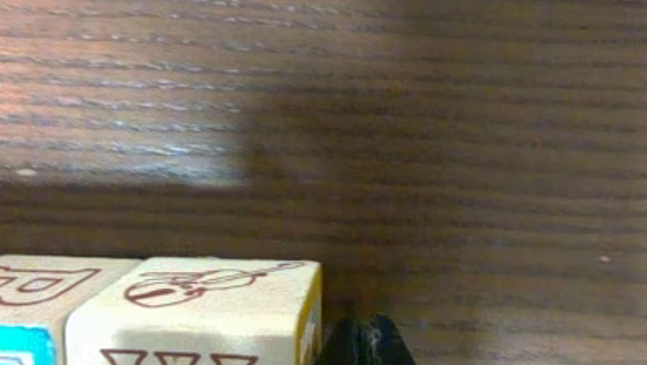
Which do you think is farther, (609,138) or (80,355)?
(609,138)

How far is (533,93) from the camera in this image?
0.093 metres

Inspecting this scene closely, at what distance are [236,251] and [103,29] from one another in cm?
4.6

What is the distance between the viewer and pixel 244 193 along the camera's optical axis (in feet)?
0.323

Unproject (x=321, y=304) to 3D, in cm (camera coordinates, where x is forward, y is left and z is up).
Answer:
(10.0, 0.0, -2.2)

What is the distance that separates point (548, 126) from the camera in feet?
0.307

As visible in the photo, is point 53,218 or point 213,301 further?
point 53,218

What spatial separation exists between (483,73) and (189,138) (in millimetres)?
53

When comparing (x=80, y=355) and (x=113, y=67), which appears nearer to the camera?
(x=80, y=355)

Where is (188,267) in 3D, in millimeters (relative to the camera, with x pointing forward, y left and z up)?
(95, 23, -15)

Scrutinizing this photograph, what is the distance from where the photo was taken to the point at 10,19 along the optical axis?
9.7 centimetres

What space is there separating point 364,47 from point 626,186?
2.10 inches

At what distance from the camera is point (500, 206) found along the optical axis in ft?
0.315

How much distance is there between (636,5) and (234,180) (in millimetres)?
77

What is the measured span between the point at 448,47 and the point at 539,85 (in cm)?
1.8

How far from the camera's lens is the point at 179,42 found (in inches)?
3.78

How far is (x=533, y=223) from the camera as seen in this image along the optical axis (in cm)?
9.6

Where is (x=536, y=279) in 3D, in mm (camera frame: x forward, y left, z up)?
(97, -39, -18)

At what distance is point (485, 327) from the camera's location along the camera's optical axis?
0.325 ft

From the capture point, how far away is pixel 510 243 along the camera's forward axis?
97mm
